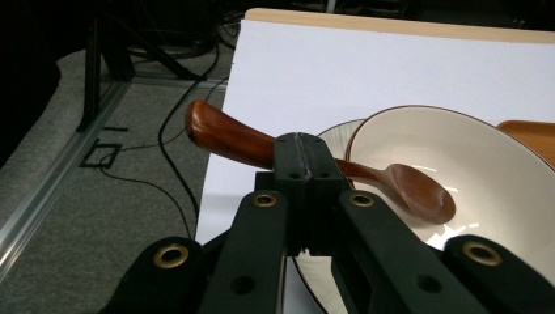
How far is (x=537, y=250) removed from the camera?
5.57 inches

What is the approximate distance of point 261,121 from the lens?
262 millimetres

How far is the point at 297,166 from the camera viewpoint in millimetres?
90

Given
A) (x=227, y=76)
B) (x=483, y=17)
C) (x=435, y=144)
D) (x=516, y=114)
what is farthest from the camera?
(x=227, y=76)

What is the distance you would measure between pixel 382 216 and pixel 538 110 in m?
0.359

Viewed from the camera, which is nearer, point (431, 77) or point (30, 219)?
point (431, 77)

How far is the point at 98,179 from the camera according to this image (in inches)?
38.44

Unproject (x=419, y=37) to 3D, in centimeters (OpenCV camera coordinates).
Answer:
(20.1, -17.0, 40.0)

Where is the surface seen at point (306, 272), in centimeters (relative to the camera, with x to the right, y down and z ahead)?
(1.6, 6.1, 15.1)

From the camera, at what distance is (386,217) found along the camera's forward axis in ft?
0.223

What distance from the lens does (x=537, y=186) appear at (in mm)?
153

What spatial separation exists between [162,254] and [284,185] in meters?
0.037

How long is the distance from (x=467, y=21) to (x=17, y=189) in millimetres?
1658

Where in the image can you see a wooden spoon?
(405,190)

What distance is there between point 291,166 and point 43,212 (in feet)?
3.582

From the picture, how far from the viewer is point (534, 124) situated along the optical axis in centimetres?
27.1

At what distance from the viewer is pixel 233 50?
63.26 inches

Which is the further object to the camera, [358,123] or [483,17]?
[483,17]
